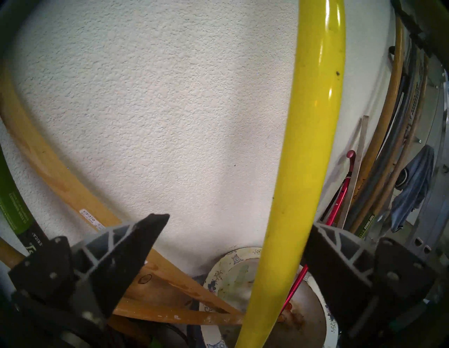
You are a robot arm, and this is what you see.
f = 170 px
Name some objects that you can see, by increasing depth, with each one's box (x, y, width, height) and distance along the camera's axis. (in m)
1. red metal rod: [281, 265, 27, 48]; 0.441 m
2. decorated ceramic pot: [199, 247, 139, 101]; 0.490 m
3. flat wooden stick: [337, 115, 32, 114]; 0.511 m
4. wooden handle: [346, 150, 10, 26]; 0.512 m

